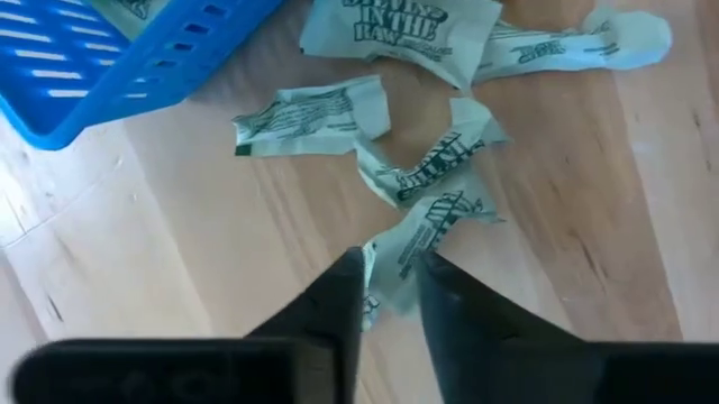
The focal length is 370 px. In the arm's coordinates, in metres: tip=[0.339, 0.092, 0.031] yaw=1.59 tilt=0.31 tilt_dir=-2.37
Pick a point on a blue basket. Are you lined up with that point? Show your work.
Blue basket: pixel (83, 79)
Going straight down, the gripper lands at: (399, 259)
Offset right in the image ≈ -0.097 m
Offset up in the image ≈ 0.058 m
Image right, in the arm's axes = (cos(yaw), sin(yaw)) = (cos(1.59), sin(1.59)) = (-0.019, 1.000)
Image up, in the arm's axes = (-sin(yaw), cos(yaw)) = (-1.000, -0.019)
Move = offset right × image right + offset up × image up = -0.097 × (-0.019, 1.000) + 0.058 × (-1.000, -0.019) = (-0.056, -0.098) m
Target = tip + move = (0.339, 0.092) + (-0.056, -0.098) = (0.283, -0.006) m
Distance to move = √((-0.056)² + (-0.098)²) = 0.113 m
Lined up (within 0.02 m)? 0.113 ≥ 0.02, so no
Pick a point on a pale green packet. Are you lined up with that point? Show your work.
Pale green packet: pixel (316, 118)
Going straight down, the gripper lands at: (399, 259)
Offset right in the image ≈ -0.032 m
Offset up in the image ≈ 0.047 m
Image right, in the arm's axes = (cos(yaw), sin(yaw)) = (cos(1.59), sin(1.59)) = (-0.019, 1.000)
Image up, in the arm's axes = (-sin(yaw), cos(yaw)) = (-1.000, -0.019)
Move = offset right × image right + offset up × image up = -0.032 × (-0.019, 1.000) + 0.047 × (-1.000, -0.019) = (-0.046, -0.033) m
Target = tip + move = (0.339, 0.092) + (-0.046, -0.033) = (0.293, 0.059) m
Distance to move = √((-0.046)² + (-0.033)²) = 0.057 m
Lined up (within 0.02 m)? 0.057 ≥ 0.02, so no
